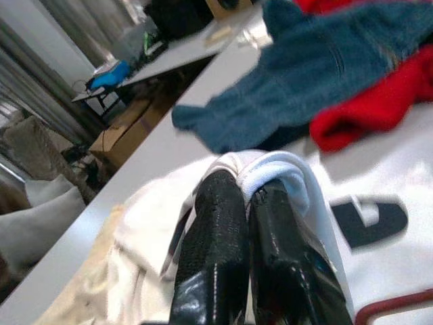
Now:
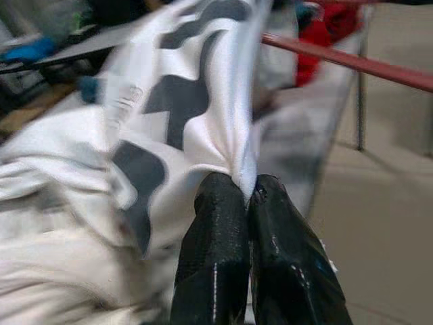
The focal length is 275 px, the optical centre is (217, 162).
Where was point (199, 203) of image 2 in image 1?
on the gripper
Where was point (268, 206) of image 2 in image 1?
on the gripper
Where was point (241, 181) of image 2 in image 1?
moved
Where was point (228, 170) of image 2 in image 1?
moved
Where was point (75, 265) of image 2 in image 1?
out of view
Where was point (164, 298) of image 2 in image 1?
out of view
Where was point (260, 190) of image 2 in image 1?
on the gripper
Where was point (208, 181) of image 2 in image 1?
on the gripper
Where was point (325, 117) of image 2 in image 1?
out of view
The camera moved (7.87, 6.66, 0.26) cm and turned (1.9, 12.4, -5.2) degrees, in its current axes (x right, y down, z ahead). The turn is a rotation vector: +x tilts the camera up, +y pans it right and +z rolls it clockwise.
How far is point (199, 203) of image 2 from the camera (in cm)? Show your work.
In image 1: it moves with the camera, so can't triangulate
Estimated depth ≈ 7.8 cm
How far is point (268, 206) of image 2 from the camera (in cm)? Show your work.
In image 1: it moves with the camera, so can't triangulate
Estimated depth ≈ 7.1 cm
